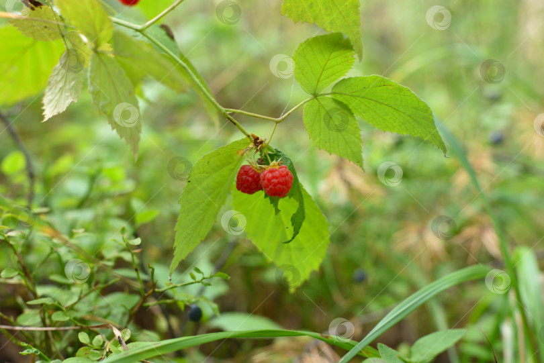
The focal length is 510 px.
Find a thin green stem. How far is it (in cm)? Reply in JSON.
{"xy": [197, 84], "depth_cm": 24.0}
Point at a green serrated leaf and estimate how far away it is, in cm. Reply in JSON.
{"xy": [205, 196], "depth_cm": 23.7}
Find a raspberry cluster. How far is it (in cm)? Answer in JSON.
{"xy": [265, 180], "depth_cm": 22.3}
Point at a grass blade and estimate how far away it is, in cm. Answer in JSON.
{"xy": [222, 335], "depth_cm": 21.9}
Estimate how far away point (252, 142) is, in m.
0.241
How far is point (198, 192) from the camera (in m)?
0.234
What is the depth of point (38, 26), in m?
0.240
